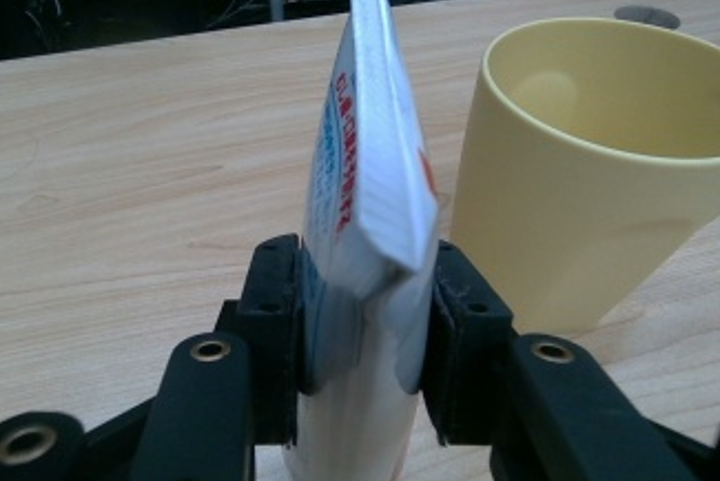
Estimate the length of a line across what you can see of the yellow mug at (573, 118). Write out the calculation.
Actual size ~ 9.2 cm
Opposite edges: (503, 36), (681, 245)
Size in pixels = sqrt((681 - 503)**2 + (245 - 36)**2) = 275 px
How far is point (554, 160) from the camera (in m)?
0.135
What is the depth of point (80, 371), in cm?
19.8
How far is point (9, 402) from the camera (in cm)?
19.0
